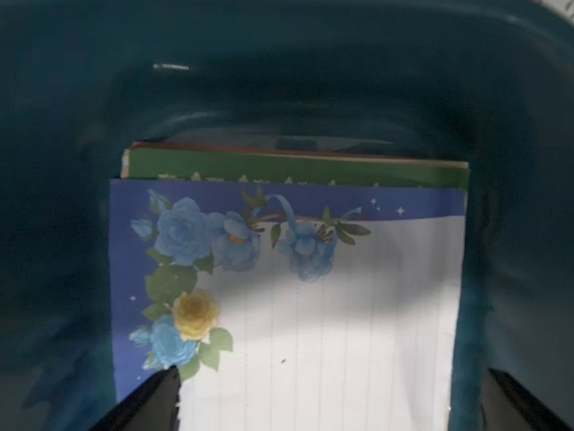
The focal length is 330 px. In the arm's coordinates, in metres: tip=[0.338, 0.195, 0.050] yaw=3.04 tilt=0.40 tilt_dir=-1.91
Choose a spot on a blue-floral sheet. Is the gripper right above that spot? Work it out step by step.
Blue-floral sheet: at (325, 321)
Going straight down, the gripper lands at: (327, 332)
Offset right in the image ~ -0.001 m
Offset up in the image ~ 0.005 m
Image right, in the arm's axes = (cos(yaw), sin(yaw)) = (cos(3.04), sin(3.04)) = (-0.995, 0.101)
Image up, in the arm's axes = (-sin(yaw), cos(yaw)) = (-0.101, -0.995)
Move = offset right * image right + offset up * image up = -0.001 * (-0.995, 0.101) + 0.005 * (-0.101, -0.995) = (0.000, -0.005) m
Target = tip + move = (0.338, 0.195) + (0.000, -0.005) = (0.338, 0.190) m
Length of the move = sqrt(0.000**2 + (-0.005)**2) = 0.005 m
Lined up (within 0.02 m)? 0.005 < 0.02, so yes
